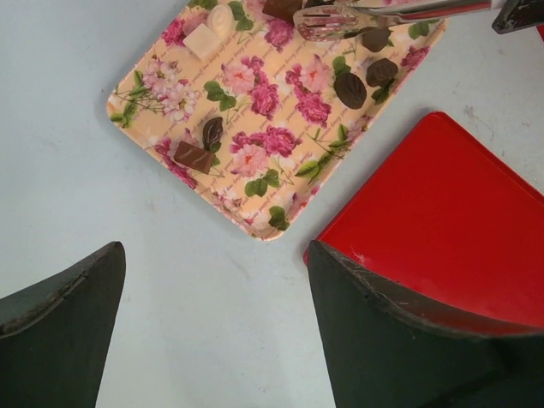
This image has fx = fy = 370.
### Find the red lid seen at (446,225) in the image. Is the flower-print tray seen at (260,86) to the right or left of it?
left

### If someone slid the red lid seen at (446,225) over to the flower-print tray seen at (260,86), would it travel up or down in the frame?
up

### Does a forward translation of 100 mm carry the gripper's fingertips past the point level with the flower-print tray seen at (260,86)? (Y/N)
N

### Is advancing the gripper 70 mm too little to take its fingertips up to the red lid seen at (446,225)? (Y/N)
Y

